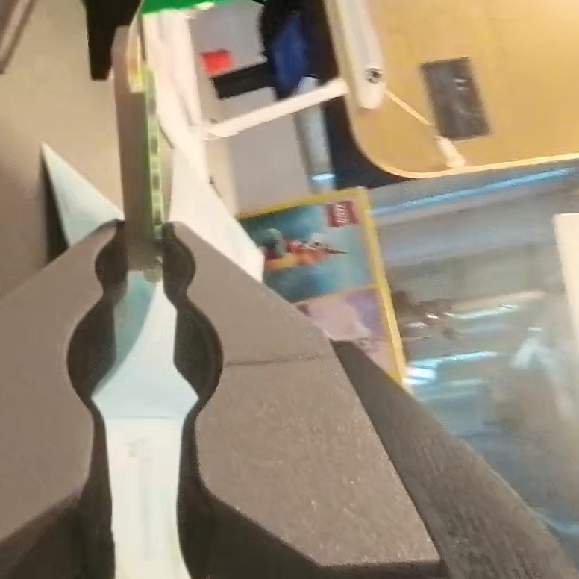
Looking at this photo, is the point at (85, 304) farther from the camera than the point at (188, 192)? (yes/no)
No.
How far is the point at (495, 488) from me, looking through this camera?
3 inches.
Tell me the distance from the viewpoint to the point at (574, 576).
3 inches.
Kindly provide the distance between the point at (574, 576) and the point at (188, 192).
8 inches.
